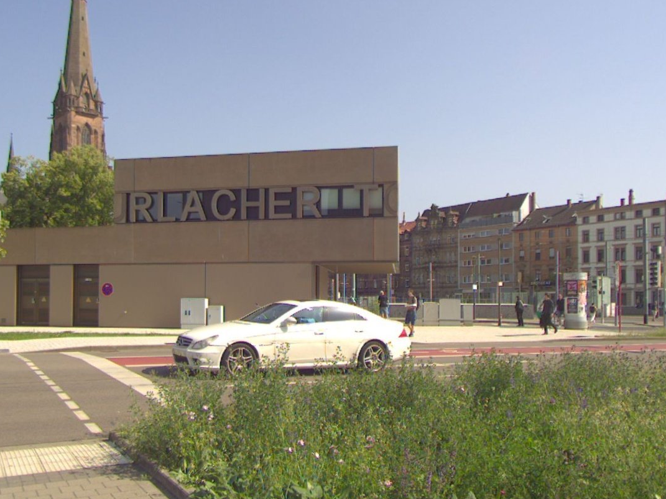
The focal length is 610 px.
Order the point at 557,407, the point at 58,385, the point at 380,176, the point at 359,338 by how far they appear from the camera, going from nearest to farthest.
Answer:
the point at 557,407, the point at 58,385, the point at 359,338, the point at 380,176

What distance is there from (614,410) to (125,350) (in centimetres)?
1147

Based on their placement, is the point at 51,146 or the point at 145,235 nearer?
the point at 145,235

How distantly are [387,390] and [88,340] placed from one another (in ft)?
41.3

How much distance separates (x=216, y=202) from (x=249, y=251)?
2.65 metres

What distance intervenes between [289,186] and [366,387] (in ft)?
71.2

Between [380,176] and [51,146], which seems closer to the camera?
[380,176]

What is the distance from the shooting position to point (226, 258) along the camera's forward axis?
87.9ft

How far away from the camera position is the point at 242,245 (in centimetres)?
2674

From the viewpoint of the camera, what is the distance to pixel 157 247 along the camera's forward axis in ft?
89.2

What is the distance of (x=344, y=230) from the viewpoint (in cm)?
2632

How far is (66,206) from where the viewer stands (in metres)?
74.2

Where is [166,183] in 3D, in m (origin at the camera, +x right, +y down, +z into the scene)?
(-7.58, -2.92, 27.30)

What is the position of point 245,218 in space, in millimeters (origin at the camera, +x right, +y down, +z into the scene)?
(-3873, -1332, 26798)

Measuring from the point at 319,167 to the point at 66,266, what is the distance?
41.3 ft

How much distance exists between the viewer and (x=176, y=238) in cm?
2711

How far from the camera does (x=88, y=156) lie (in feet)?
240

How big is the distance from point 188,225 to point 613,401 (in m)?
23.2

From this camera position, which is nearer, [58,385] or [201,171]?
[58,385]

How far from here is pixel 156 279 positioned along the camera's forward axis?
27009 mm

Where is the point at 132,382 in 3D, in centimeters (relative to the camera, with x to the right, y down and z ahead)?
(-316, 201, 929)

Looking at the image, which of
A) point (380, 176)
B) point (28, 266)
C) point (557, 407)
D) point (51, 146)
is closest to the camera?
point (557, 407)

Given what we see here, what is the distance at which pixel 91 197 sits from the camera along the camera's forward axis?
235 feet
